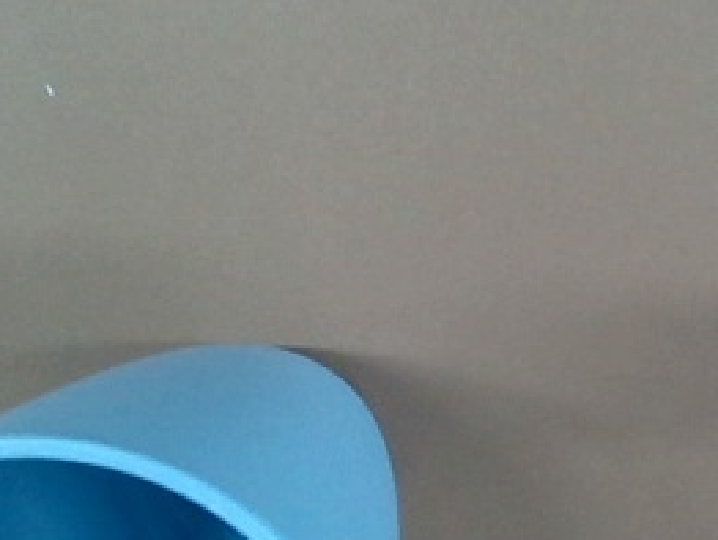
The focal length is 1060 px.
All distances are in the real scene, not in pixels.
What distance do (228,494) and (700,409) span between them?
12.6 centimetres

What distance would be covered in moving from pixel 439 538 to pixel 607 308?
64 mm

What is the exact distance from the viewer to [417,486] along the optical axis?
9.22 inches

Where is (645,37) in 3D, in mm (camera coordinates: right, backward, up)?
(57, -212, 47)

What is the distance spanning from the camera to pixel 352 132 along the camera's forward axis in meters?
0.225

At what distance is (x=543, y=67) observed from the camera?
21.7 centimetres

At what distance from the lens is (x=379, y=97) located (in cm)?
22.3

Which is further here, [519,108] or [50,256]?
[50,256]

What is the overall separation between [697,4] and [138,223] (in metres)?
0.123

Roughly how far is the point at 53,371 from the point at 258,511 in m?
0.124

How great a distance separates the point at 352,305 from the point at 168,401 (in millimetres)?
74

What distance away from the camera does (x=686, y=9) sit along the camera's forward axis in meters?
0.210

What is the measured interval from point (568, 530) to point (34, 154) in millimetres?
138

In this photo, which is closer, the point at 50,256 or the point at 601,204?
the point at 601,204

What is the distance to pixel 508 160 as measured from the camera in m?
0.221

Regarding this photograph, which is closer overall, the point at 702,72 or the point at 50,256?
the point at 702,72

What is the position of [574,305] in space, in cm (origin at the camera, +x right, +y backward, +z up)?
(4.5, -22.3, -0.7)

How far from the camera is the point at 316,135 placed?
0.227 metres

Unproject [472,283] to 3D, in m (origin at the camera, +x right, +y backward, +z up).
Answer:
(0.024, -0.226, -0.003)

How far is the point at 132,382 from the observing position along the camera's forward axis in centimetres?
18.3

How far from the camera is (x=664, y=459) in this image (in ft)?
0.735
